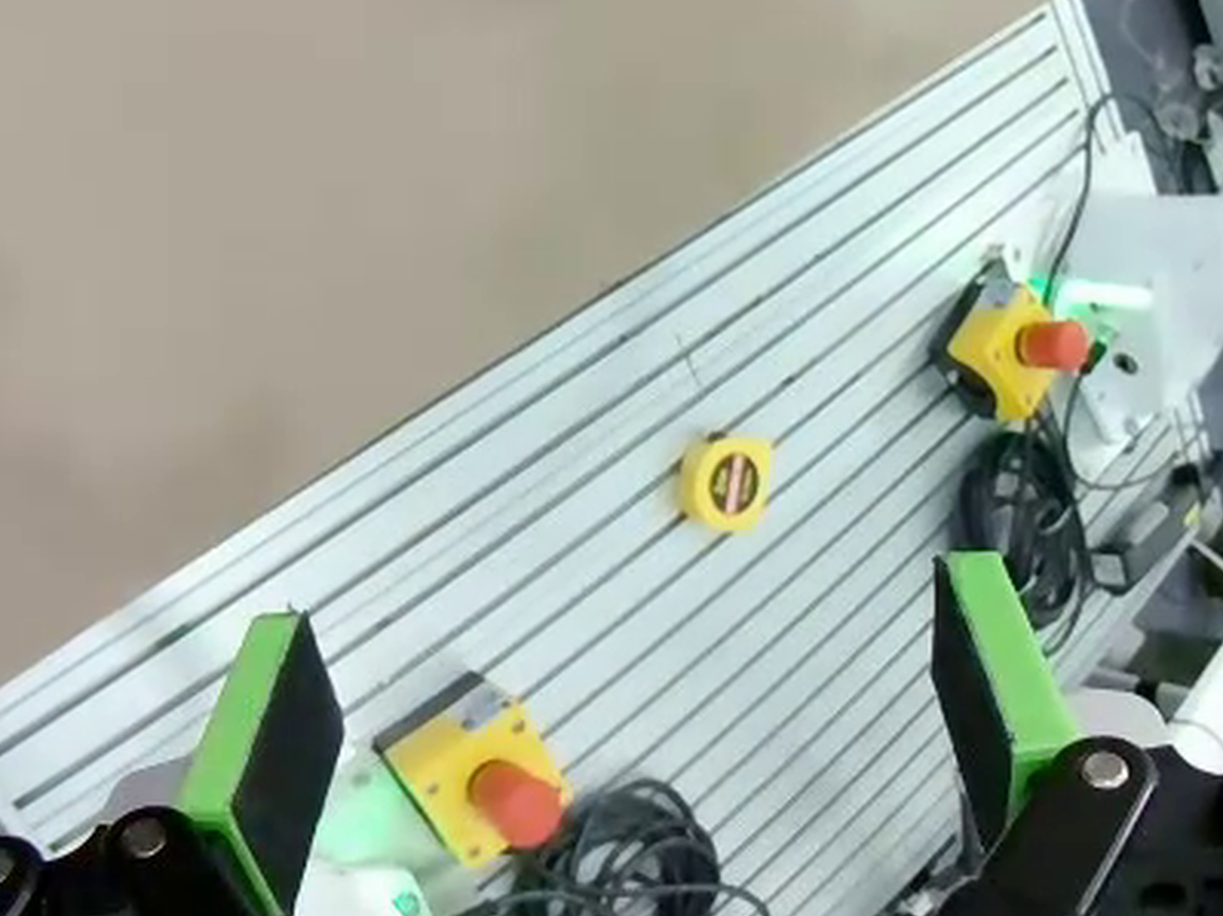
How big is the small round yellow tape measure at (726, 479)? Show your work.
True span ≈ 6.0 cm
Endpoints: (726, 436), (726, 531)
Span in pixels = 531 − 436 = 95 px
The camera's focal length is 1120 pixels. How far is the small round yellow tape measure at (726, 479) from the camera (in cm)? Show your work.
Depth = focal length × true span ÷ span in pixels = 1120 × 6.0 ÷ 95 = 70.7 cm
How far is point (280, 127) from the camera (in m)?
0.418
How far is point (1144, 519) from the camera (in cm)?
95.2
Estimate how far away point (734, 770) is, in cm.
72.3
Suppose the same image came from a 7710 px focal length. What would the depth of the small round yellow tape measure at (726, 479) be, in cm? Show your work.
Depth = focal length × true span ÷ span in pixels = 7710 × 6.0 ÷ 95 = 486.9 cm
